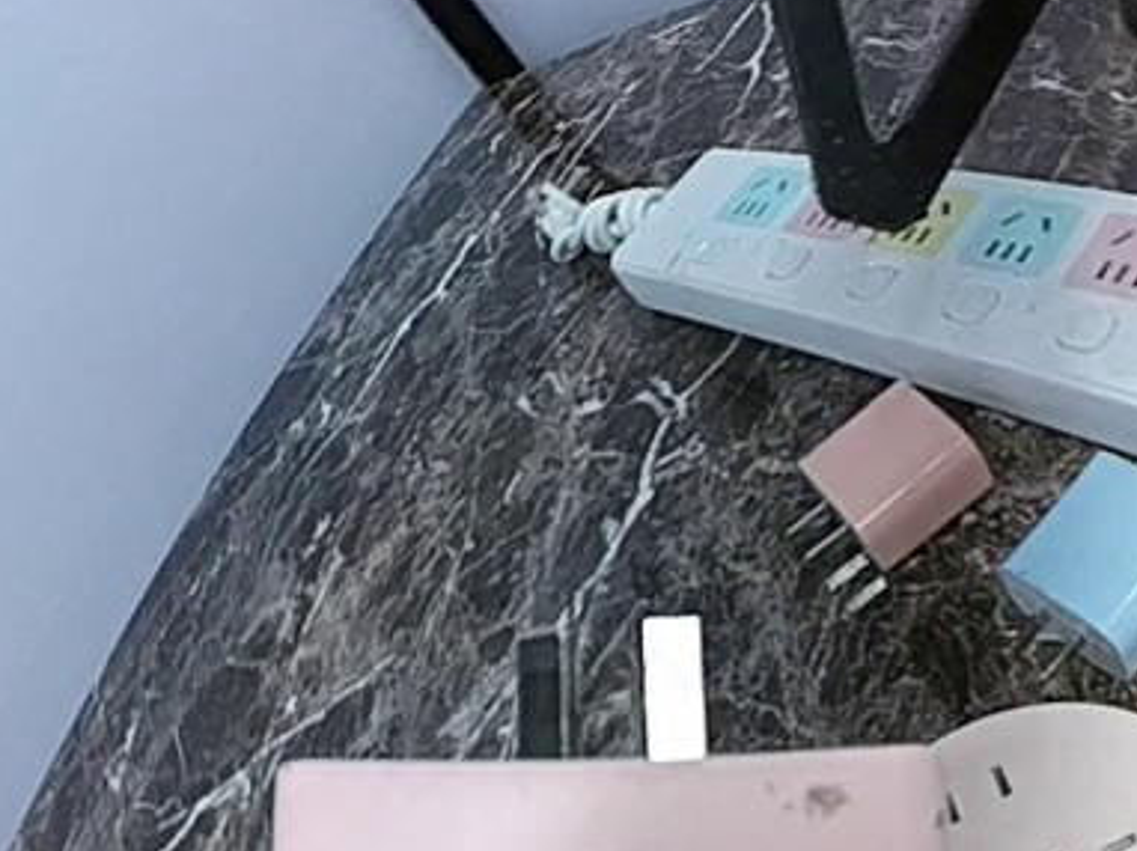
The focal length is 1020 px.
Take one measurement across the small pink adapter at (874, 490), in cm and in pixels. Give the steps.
Real size ~ 4.2 cm
Edges: (826, 442), (925, 541)
Size in the image = sqrt((925 - 826)**2 + (541 - 442)**2) = 140 px
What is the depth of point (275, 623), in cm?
47.8
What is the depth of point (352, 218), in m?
0.767
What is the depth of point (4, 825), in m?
0.540
